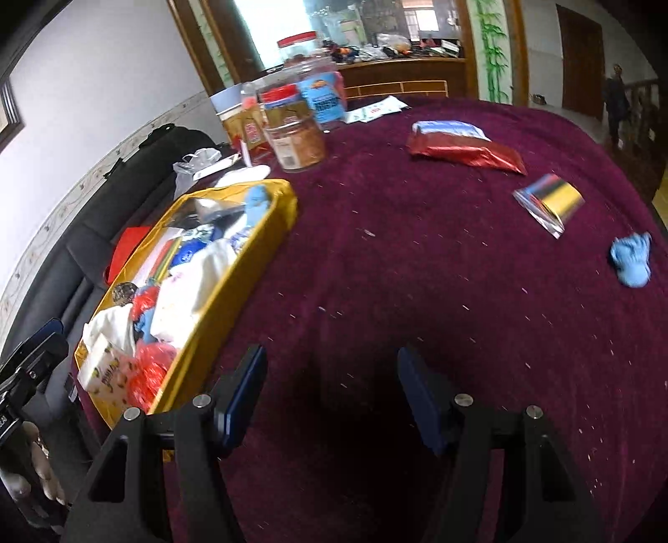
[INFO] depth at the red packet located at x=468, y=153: 27.9 centimetres.
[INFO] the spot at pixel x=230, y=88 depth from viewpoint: 36.8 centimetres.
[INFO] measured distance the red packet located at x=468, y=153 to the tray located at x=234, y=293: 33.1 centimetres.
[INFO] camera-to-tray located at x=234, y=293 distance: 21.3 centimetres.
